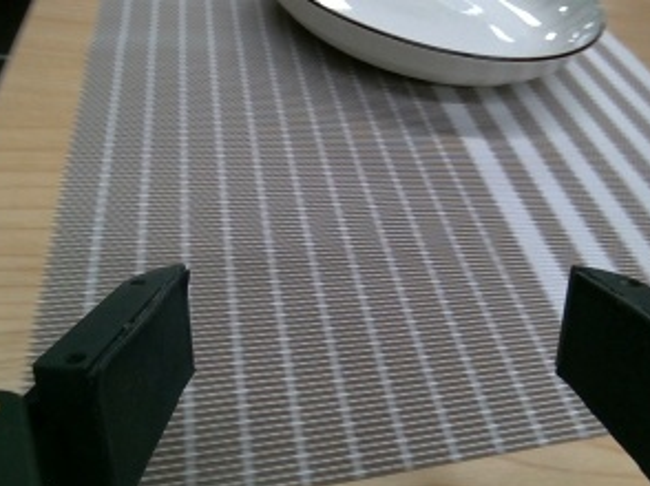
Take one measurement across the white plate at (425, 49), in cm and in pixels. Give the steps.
Physical size ≈ 11.9 cm
Edges: (330, 43), (593, 43)
Apparent size = 593 - 330 = 263 px
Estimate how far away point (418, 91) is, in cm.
22.2
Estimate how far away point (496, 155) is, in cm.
20.1
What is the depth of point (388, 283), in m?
0.150
